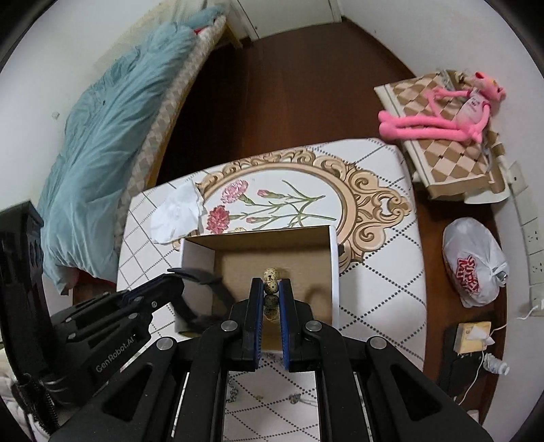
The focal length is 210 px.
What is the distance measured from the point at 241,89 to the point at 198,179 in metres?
1.136

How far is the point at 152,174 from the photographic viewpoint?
1.801 ft

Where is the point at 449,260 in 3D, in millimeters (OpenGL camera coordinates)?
(521, -87, -442)

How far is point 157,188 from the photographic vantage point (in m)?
0.405

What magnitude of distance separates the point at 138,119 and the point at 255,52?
146.9cm

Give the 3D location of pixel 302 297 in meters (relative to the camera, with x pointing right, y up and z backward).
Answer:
(0.038, -0.079, -0.239)

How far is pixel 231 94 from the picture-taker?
45.27 inches

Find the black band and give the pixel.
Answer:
(215, 287)

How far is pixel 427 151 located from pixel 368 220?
1.431ft

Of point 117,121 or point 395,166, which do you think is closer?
point 395,166

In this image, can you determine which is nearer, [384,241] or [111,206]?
[384,241]

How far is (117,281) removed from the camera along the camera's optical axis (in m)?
0.376

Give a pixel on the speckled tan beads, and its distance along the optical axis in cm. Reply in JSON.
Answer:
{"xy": [271, 284], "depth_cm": 12.3}

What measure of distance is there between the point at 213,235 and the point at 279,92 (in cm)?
111.7

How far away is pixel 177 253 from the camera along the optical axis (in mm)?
329

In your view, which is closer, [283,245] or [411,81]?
[283,245]

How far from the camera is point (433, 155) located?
1.402 ft

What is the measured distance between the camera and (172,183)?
1.267ft

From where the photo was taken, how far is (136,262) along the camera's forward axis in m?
0.364
